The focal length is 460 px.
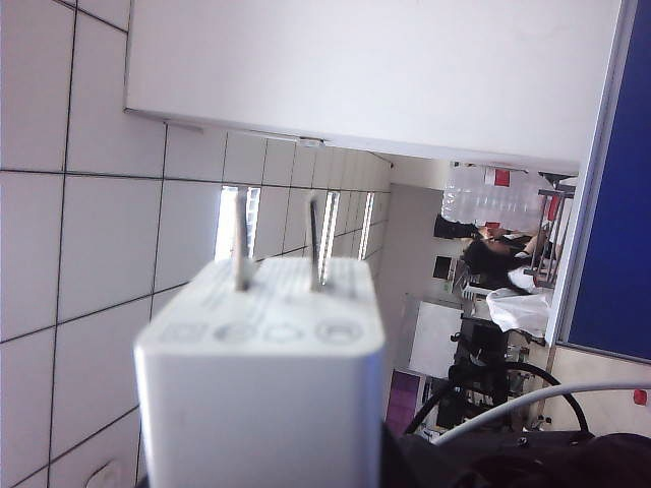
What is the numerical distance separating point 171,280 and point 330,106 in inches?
53.83

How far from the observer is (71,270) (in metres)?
1.945

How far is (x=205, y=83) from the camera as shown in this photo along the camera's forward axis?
1.958 meters

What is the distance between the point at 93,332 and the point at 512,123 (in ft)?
6.481

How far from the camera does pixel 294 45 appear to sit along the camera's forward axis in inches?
71.65

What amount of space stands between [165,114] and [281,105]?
0.557 meters

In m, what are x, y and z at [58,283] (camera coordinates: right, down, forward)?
(-1.107, 0.165, 1.887)

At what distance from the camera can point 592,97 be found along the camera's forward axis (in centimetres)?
156.7

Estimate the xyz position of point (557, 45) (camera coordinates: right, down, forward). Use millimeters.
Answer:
(764, -665, 1567)

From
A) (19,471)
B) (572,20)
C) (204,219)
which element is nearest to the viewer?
(572,20)

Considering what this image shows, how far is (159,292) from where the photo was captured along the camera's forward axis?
8.131 ft

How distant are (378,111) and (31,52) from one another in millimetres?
1237

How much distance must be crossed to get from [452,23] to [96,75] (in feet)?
4.585

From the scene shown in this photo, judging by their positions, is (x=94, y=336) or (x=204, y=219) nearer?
(x=94, y=336)

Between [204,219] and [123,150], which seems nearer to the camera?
[123,150]

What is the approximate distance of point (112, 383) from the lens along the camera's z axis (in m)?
2.292

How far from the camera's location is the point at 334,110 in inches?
71.78

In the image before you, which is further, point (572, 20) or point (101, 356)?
point (101, 356)

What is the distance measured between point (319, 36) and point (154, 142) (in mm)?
997

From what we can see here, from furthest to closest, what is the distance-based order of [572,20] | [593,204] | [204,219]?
[204,219]
[572,20]
[593,204]

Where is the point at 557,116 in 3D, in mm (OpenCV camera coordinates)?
(783, -436, 1607)

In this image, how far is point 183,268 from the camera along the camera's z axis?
2643mm

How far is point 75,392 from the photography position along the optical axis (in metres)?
2.092
